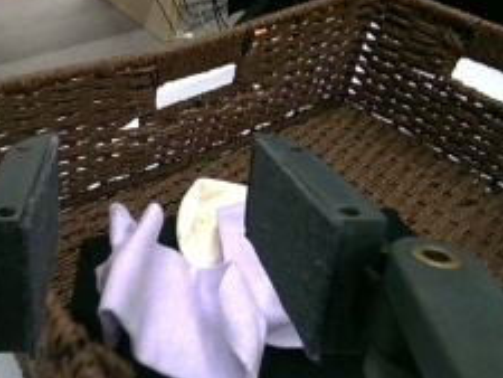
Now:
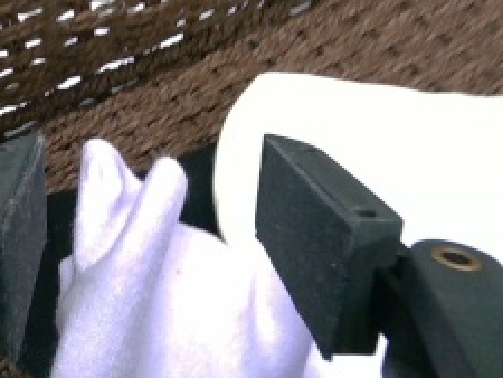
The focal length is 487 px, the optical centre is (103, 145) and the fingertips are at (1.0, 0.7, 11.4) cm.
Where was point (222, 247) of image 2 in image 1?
[182, 258]
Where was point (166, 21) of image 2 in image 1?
[149, 153]
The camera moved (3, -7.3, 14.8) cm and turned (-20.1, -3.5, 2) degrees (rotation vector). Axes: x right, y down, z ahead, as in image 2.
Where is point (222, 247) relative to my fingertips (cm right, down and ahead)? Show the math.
Same point in image 1: (182, 258)
Lens distortion: small
Without the rotation = (182, 258) rotated by (20.1, 3.5, -2) degrees = (212, 82)
Shift in y = 82 − 247 = -165 px
Pixels from centre = 82 − 145 = -63 px
Depth = (focal length × move down − pixels from centre × move ahead) / shift = (487 × (-7.3) − (-63) × 14.8) / (-165) = (-3555.1 − (-932.4)) / (-165) = -2622.7 / (-165) = 15.9 cm
Right of the camera = (x − centre x) × depth / focal length = (222 − 103) × 15.9 / 487 = 3.9 cm
Down from the camera = (y − centre y) × depth / focal length = (247 − 145) × 15.9 / 487 = 3.3 cm
From the fingertips = (right, down, depth) − fingertips = (3.9, 3.3, 15.9) − (1.0, 0.7, 11.4) = (2.9, 2.6, 4.5) cm
Is that point where the fingertips would close? no
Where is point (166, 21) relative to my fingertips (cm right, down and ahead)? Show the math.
Same point in image 1: (149, 153)
Lens distortion: small
Without the rotation = (149, 153) rotated by (20.1, 3.5, -2) degrees = (180, -27)
Shift in y = -27 − 21 = -48 px
Pixels from centre = -27 − 145 = -172 px
Depth = (focal length × move down − pixels from centre × move ahead) / shift = (487 × (-7.3) − (-172) × 14.8) / (-48) = (-3555.1 − (-2545.6)) / (-48) = -1009.5 / (-48) = 21.0 cm
Right of the camera = (x − centre x) × depth / focal length = (166 − 103) × 21.0 / 487 = 2.7 cm
Down from the camera = (y − centre y) × depth / focal length = (21 − 145) × 21.0 / 487 = -5.3 cm
From the fingertips = (right, down, depth) − fingertips = (2.7, -5.3, 21.0) − (1.0, 0.7, 11.4) = (1.7, -6.0, 9.6) cm
Is that point where the fingertips would close? no
